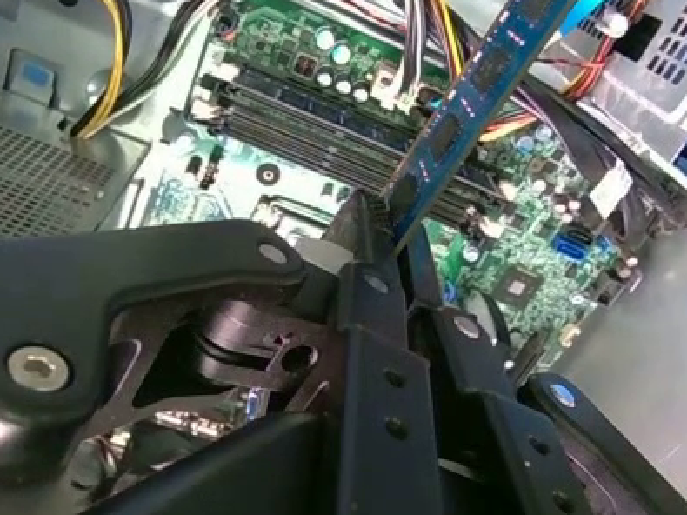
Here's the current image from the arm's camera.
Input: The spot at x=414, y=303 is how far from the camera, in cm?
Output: Roughly 14.0 cm.
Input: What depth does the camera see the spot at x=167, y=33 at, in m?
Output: Roughly 0.314 m.
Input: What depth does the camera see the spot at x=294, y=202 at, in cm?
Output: Roughly 35.4 cm.
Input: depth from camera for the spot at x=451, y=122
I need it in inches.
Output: Roughly 6.4 in.
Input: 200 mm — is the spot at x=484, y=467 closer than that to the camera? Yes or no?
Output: Yes.
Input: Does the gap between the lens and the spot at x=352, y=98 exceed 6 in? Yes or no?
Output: Yes.
